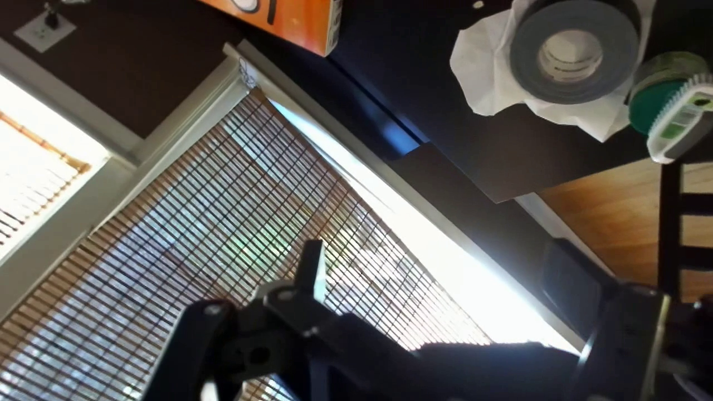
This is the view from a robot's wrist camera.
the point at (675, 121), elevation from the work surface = 9.3 cm
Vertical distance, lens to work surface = 57.3 cm
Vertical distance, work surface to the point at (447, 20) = 0.0 cm
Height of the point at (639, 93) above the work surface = 5.3 cm
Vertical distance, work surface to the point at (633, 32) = 3.8 cm
